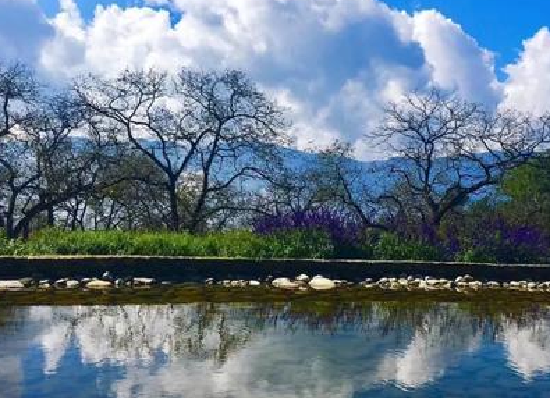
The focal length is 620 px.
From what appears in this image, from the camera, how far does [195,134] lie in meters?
19.4

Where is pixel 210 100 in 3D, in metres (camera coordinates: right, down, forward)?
(-1.96, -3.01, 19.11)

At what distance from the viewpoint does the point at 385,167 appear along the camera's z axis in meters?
20.3

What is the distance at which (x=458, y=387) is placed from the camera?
594 centimetres

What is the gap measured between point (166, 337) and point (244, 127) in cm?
1236

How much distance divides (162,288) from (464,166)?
11135 millimetres

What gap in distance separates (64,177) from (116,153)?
2.41 meters

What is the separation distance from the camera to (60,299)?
10277 mm

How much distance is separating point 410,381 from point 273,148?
1412 cm

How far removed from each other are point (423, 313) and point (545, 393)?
13.4ft

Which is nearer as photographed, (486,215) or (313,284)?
(313,284)

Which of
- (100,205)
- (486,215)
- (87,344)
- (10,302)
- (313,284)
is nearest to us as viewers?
(87,344)

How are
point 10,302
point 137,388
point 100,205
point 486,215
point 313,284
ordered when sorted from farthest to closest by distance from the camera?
1. point 100,205
2. point 486,215
3. point 313,284
4. point 10,302
5. point 137,388

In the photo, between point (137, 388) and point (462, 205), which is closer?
point (137, 388)

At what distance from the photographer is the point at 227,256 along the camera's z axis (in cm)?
1421

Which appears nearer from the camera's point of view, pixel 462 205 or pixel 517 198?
pixel 462 205

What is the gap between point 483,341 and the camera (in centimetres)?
804

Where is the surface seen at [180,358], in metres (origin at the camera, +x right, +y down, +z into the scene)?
(-1.02, 1.71, 6.74)

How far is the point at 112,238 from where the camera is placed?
46.0ft

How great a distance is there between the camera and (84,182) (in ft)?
67.9

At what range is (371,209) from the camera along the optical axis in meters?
20.3

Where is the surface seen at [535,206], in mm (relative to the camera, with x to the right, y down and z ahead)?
(9271, 271, 22287)

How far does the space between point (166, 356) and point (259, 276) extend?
6.52 m
